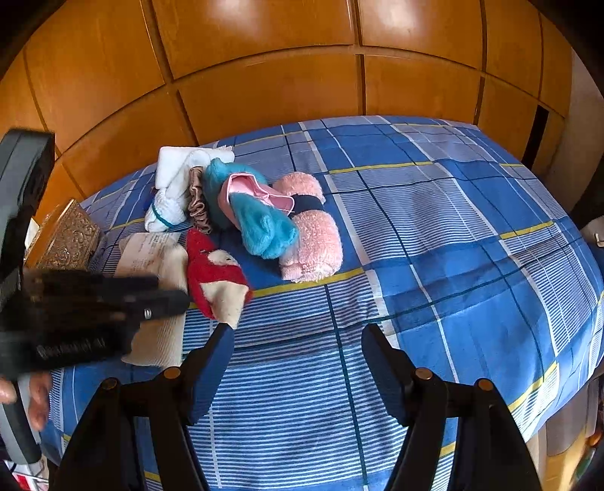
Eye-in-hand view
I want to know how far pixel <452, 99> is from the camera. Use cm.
About 38.5cm
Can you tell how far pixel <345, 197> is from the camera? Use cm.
About 25.0cm
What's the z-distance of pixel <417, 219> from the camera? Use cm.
About 21.6cm
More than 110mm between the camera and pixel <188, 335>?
Yep
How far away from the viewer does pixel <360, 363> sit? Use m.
About 0.140m
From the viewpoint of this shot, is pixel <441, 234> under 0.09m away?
Nope
